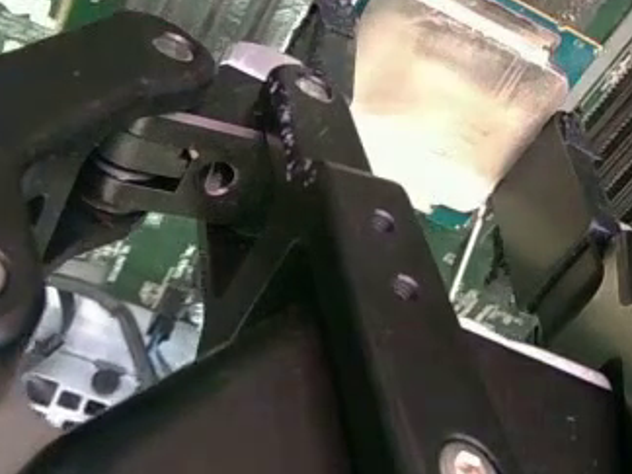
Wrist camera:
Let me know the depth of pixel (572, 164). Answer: 13.4 centimeters
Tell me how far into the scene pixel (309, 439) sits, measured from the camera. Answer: 6.9 centimeters
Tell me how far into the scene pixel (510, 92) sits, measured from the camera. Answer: 14.1 centimeters
